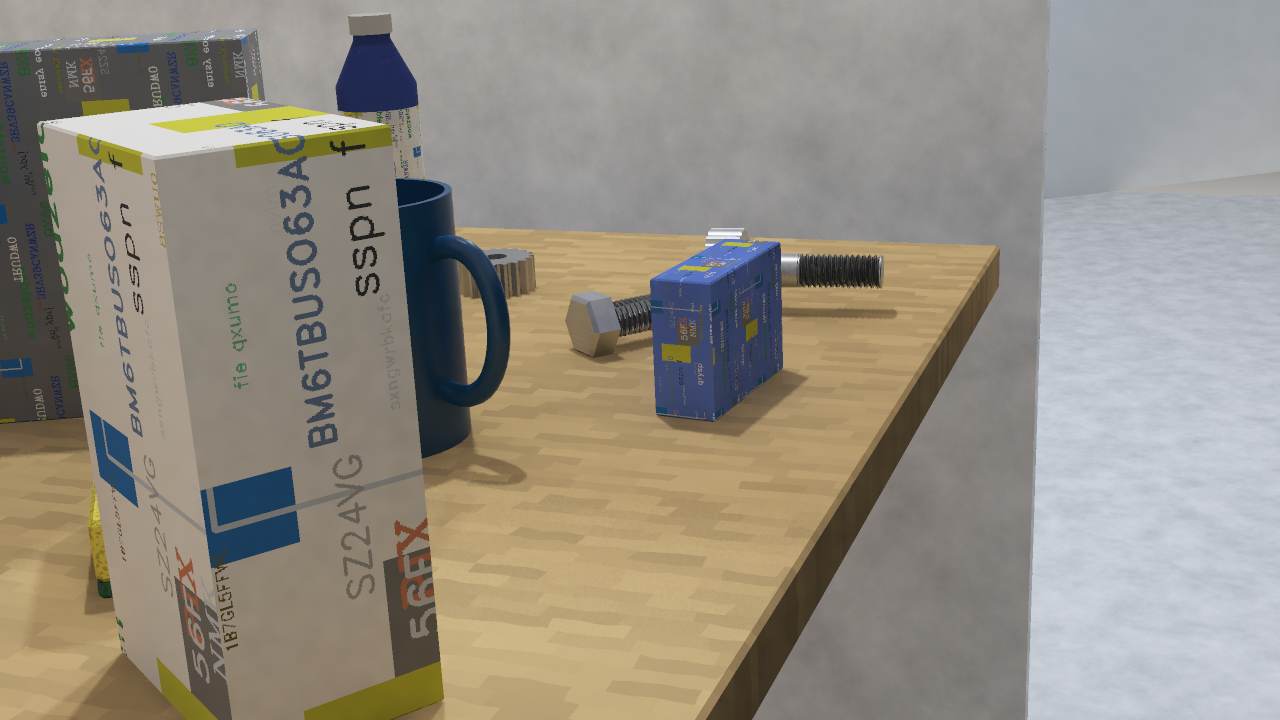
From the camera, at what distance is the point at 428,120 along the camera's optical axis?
4.256ft

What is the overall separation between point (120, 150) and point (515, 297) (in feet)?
1.777

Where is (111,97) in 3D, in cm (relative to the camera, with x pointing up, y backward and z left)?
(12.2, -70.8, 24.5)

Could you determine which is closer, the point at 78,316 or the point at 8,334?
the point at 78,316

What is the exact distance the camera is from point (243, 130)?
16.44 inches

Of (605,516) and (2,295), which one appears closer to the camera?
(605,516)

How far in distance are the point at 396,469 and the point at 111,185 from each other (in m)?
0.110

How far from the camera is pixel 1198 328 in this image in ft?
11.387

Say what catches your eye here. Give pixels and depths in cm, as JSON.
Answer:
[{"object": "box", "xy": [716, 328], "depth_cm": 69.1}]

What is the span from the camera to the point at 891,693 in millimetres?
1301

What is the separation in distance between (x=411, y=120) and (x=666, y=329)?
1.486 ft

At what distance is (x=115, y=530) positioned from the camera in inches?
18.98

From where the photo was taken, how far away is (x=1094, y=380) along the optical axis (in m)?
3.151

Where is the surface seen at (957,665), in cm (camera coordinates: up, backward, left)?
(-25.4, -127.2, -26.4)

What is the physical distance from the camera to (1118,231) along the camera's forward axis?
4439 mm

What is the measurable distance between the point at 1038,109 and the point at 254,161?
32.82 inches

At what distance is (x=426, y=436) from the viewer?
67.1 cm

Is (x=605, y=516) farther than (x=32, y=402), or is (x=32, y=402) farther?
(x=32, y=402)
